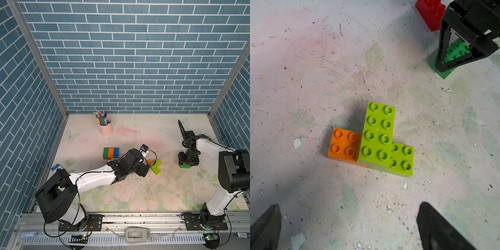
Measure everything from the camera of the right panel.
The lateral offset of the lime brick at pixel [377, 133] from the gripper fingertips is 2.9 centimetres to the right.
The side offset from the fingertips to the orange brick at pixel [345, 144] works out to 0.5 centimetres to the left.
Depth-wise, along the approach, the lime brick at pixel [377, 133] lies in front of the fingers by 8.5 centimetres.
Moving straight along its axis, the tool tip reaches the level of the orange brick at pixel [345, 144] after 8.9 centimetres.
